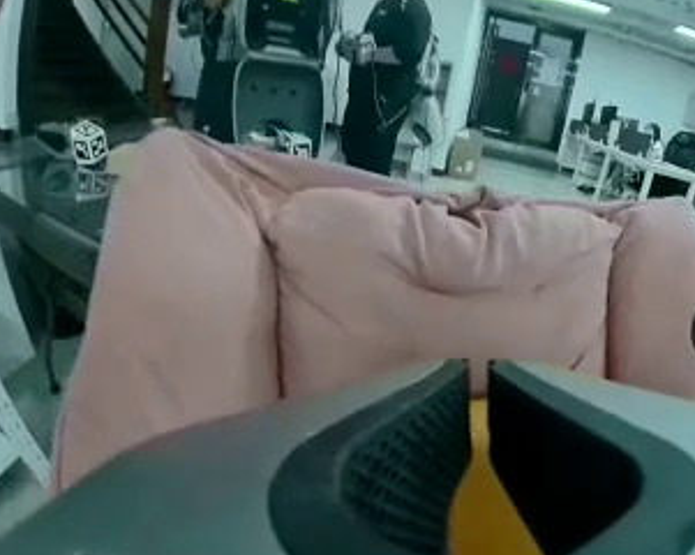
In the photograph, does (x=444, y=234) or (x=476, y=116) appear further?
(x=476, y=116)

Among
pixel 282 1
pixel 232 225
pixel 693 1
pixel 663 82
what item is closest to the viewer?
pixel 232 225

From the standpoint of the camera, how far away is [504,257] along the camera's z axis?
0.30 m

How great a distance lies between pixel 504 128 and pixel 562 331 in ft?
14.39

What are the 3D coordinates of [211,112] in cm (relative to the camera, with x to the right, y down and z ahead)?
(-53.3, -57.4, 123.7)

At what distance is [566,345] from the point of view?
323mm

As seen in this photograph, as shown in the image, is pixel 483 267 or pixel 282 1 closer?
pixel 483 267

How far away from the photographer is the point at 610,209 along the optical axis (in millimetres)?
337

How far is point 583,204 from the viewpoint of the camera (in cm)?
33.9

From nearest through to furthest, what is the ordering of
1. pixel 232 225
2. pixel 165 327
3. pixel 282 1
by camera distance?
pixel 165 327
pixel 232 225
pixel 282 1

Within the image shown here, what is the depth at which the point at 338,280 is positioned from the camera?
300 mm

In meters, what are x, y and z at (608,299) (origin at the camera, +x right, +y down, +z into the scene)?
(0.298, 0.041, 0.338)

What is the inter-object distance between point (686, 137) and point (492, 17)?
2.83 m

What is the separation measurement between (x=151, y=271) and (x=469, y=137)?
4.05 meters

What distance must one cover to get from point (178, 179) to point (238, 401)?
0.17 m

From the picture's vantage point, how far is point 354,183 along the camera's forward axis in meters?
0.32

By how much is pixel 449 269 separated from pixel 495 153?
14.373 feet

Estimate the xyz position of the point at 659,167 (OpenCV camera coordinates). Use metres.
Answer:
(2.726, -0.877, 2.161)

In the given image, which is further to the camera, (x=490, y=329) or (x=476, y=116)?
(x=476, y=116)

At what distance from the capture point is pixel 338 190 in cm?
31.1

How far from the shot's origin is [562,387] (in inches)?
3.12

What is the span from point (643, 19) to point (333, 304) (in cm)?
519.9

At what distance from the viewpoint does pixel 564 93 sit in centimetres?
333.2
